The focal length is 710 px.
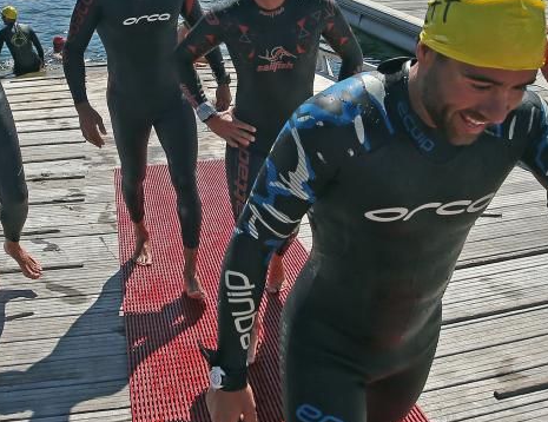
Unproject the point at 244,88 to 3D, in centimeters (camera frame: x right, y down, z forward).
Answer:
(-18, -75, 433)

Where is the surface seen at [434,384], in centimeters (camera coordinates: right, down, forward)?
(88, 95, 403)

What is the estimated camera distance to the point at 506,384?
13.2 feet

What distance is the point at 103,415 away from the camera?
374 centimetres

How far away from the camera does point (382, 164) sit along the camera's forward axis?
212cm

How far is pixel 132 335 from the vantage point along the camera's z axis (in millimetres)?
4427

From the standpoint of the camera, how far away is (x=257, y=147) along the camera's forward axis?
4397 mm

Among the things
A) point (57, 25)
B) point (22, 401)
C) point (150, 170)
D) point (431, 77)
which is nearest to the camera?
point (431, 77)

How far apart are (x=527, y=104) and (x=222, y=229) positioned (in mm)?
3770

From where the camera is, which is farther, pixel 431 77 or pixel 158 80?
pixel 158 80

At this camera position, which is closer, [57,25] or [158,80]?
[158,80]

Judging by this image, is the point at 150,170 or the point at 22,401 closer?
the point at 22,401

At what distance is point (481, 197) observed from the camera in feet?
7.53

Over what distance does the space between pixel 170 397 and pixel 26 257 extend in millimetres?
1727

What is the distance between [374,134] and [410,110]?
0.14m

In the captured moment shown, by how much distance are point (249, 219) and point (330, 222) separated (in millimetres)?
260

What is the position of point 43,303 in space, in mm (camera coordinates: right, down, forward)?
(-1563, 625, 4761)

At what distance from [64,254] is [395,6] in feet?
39.4

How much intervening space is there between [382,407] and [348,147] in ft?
3.44

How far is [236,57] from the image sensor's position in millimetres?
4242

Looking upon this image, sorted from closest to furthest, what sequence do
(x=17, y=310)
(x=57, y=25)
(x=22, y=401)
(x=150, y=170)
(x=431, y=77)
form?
(x=431, y=77) → (x=22, y=401) → (x=17, y=310) → (x=150, y=170) → (x=57, y=25)

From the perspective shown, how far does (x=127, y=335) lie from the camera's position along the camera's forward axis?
14.5 ft

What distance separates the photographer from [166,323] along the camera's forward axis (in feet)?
15.0
